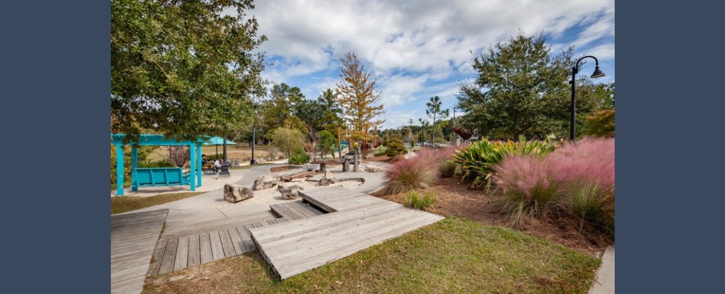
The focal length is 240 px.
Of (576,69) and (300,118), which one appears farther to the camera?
(300,118)

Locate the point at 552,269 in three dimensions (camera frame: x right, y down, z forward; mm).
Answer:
(1902, 1222, 2410)

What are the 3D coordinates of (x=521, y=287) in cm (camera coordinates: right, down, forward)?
(143, 125, 215)

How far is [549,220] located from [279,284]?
11.8ft

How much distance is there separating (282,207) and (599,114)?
14634 mm

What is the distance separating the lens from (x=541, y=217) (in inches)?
135

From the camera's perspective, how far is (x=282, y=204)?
5582 millimetres

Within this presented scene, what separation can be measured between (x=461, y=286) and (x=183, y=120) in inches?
167

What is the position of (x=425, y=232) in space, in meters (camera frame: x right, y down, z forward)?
(0.87, 1.17, 3.29)

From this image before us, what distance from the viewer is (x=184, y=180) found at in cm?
938

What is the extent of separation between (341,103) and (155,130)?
55.8 ft

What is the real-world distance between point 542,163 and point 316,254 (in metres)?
3.91

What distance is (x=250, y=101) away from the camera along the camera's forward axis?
16.4 feet

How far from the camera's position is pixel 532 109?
39.3 feet

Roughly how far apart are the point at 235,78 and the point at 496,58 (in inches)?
567

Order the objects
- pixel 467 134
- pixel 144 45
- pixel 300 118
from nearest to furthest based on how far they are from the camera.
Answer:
1. pixel 144 45
2. pixel 467 134
3. pixel 300 118

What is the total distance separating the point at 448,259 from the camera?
262 centimetres

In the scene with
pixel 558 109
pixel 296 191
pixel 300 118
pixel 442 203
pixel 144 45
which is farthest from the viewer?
pixel 300 118

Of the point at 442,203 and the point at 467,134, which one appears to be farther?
the point at 467,134

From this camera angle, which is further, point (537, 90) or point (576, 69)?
point (537, 90)

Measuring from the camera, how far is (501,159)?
5.29 m

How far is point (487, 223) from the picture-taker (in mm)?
3541

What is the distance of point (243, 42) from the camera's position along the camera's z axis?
493cm
